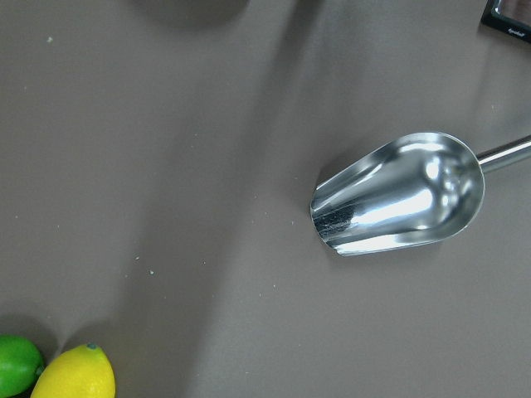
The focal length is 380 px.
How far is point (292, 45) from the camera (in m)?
0.371
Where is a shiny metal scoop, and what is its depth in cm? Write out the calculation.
Location: (399, 194)
Edges: (414, 134), (431, 242)
Size in pixels = sqrt((431 - 414)**2 + (242 - 134)**2) = 109 px
Real size ~ 9.9 cm
Distance from the camera = focal length * real size / size in pixels = 380 * 9.9 / 109 = 34.5 cm
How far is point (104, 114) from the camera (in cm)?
37.0
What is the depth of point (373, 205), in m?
0.353
